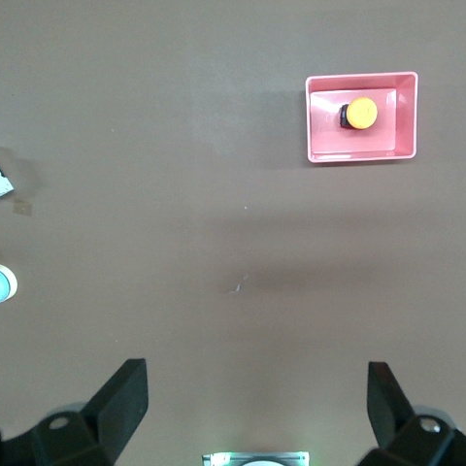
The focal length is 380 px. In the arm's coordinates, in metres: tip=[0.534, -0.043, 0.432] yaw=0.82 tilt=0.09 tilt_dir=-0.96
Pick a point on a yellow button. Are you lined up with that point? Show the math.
Yellow button: at (362, 112)
Where the gripper would land: (281, 217)
Offset right in the picture ≈ 0.108 m
Offset up in the picture ≈ 0.148 m
Picture right, in the arm's axes = (cos(yaw), sin(yaw)) = (cos(0.82), sin(0.82)) = (0.682, 0.731)
Picture up, in the arm's axes = (-sin(yaw), cos(yaw)) = (-0.731, 0.682)
Move = offset right × picture right + offset up × picture up = 0.108 × (0.682, 0.731) + 0.148 × (-0.731, 0.682) = (-0.035, 0.180) m
New position = tip + move = (0.534, -0.043) + (-0.035, 0.180) = (0.499, 0.137) m
Distance to move = √((-0.035)² + 0.180²) = 0.183 m
Lined up (within 0.02 m)? 0.183 ≥ 0.02, so no
